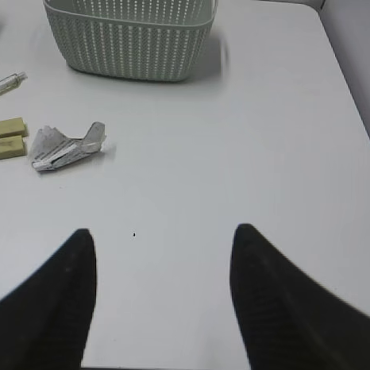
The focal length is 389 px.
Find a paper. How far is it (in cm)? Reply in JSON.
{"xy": [65, 147], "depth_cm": 40.7}
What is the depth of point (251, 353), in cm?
10.3
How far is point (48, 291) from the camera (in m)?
0.083
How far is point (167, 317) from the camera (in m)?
0.327
